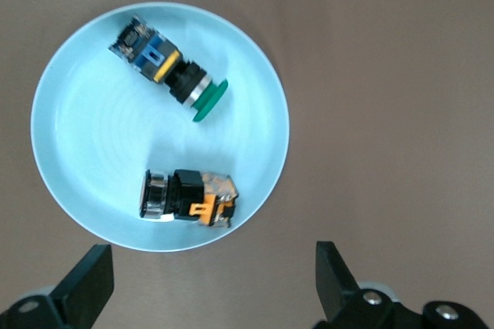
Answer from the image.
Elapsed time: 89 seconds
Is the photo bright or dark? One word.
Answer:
bright
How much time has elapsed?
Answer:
89 seconds
you're the gripper. is the orange switch @ (189, 199) less than 0.2m from your fingertips?
Answer:
yes
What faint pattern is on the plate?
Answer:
concentric rings
In the gripper's frame, what is the left/right and up/down move toward the plate @ (84, 125)? Reply in plain English.
Answer:
Relative to where the gripper currently aims, the plate @ (84, 125) lies 0.105m to the left and 0.050m up.
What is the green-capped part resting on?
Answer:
It is resting on the light blue plate.
In the gripper's frame, what is the left/right and up/down move toward the green-capped switch @ (168, 70)? Reply in plain English.
Answer:
The planar move that aligns the end effector with the green-capped switch @ (168, 70) is 0.035m to the left and 0.089m up.
how far away is the plate @ (84, 125) from the camera in this shot
Reply in plain English.
Answer:
Seen from the camera, the plate @ (84, 125) lies at a depth of 0.258m.
